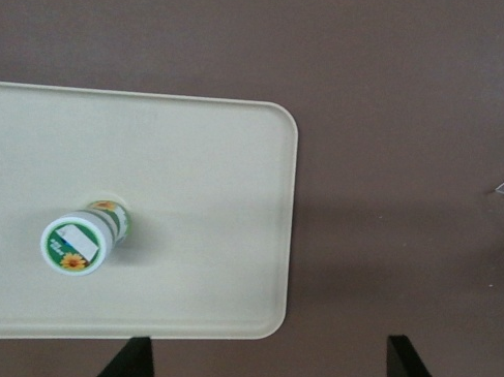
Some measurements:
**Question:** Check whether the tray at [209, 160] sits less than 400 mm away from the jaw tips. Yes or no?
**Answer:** Yes.

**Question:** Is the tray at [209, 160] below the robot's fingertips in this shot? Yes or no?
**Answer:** No.

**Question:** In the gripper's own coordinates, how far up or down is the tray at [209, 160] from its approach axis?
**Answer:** Up: 62 mm.

